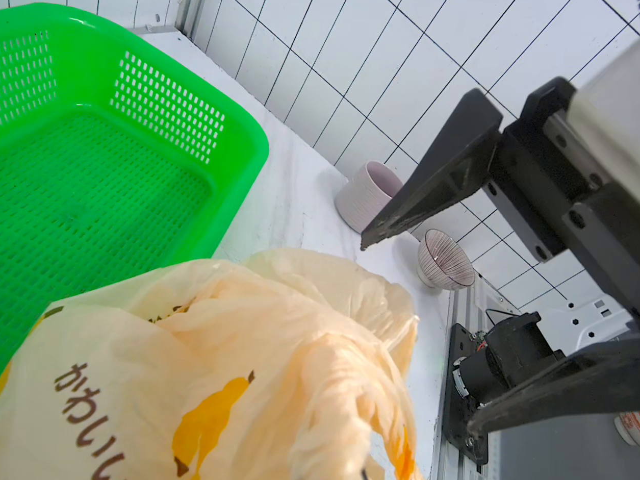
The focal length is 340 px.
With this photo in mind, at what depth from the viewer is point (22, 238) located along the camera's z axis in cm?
30.3

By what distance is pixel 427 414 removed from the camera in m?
0.44

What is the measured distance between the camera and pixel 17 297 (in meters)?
0.28

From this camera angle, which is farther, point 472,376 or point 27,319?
point 472,376

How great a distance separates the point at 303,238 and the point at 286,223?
33 mm

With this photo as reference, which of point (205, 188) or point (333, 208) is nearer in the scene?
point (205, 188)

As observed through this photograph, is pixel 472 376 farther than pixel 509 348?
Yes

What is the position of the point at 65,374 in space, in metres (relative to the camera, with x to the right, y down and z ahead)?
(-0.085, 0.042, 0.114)

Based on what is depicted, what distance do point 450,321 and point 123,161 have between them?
53.6cm

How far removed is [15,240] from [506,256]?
2.495 ft

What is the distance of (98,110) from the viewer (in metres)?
0.43

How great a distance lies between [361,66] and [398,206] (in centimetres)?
56.9

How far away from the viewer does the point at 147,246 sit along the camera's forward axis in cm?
36.3

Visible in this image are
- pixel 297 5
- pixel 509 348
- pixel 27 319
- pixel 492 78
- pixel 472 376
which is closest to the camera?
pixel 27 319

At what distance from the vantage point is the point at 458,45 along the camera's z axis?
0.57 metres

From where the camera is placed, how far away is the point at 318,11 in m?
0.63

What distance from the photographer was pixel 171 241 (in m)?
0.38

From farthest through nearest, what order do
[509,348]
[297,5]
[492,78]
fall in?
[297,5]
[492,78]
[509,348]

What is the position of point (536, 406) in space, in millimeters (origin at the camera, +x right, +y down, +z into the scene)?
(83, 60, 131)

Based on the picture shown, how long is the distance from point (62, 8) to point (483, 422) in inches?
19.60

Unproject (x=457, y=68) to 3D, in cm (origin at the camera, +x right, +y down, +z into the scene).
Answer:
(23.4, -27.2, 58.8)

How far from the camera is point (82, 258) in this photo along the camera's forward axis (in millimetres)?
320

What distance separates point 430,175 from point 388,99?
55.6cm
